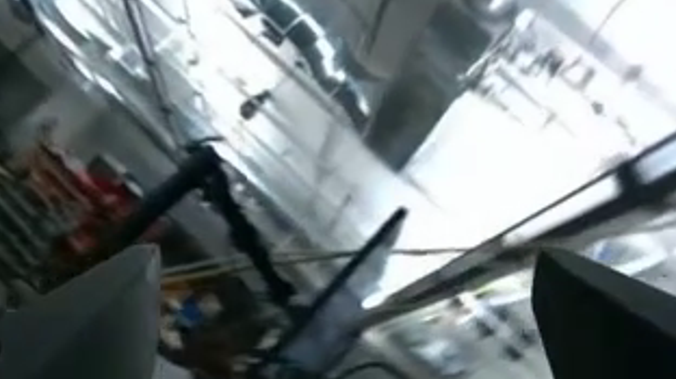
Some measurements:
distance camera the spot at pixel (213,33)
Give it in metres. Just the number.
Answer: 3.907
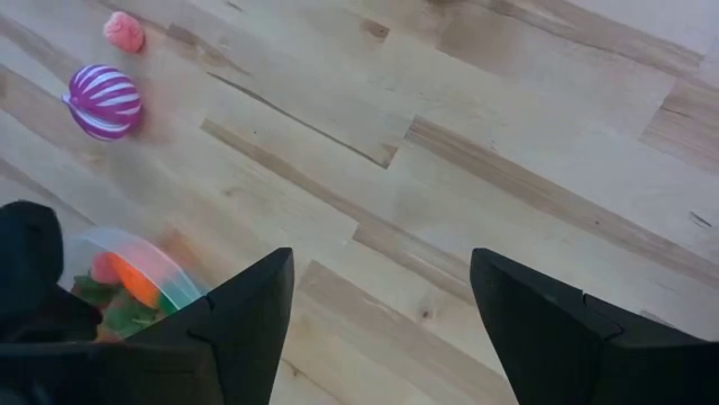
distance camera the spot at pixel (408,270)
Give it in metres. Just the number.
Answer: 0.265
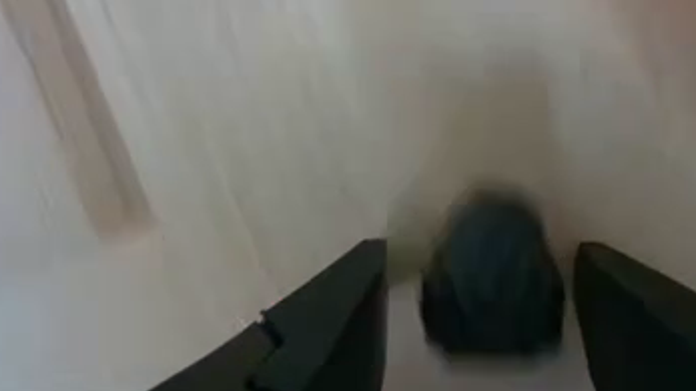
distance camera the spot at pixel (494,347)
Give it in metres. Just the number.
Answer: 0.095
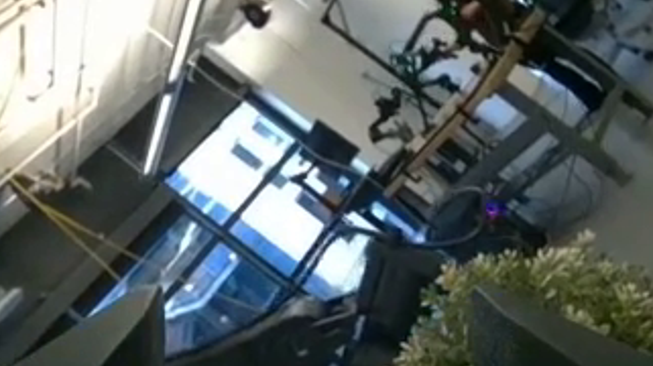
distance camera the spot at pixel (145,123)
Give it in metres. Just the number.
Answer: 4.672
